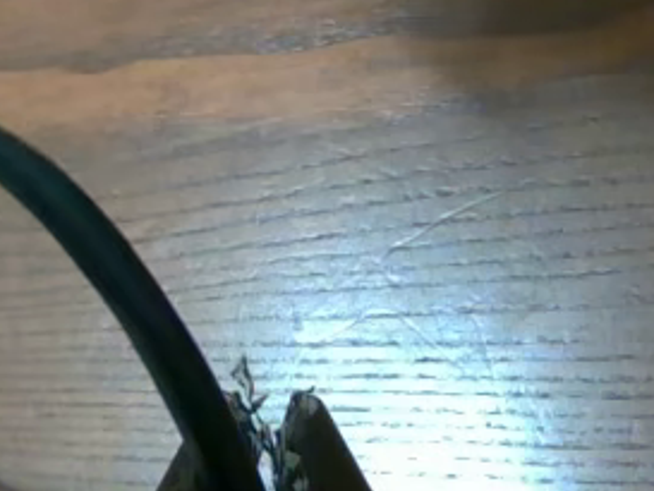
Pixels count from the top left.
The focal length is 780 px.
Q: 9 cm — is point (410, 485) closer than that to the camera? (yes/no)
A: no
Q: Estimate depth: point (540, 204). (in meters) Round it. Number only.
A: 0.15
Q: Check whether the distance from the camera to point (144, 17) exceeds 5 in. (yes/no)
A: yes
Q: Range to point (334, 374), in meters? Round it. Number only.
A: 0.17
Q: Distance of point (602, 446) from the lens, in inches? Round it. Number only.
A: 6
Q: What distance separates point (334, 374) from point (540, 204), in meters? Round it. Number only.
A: 0.06
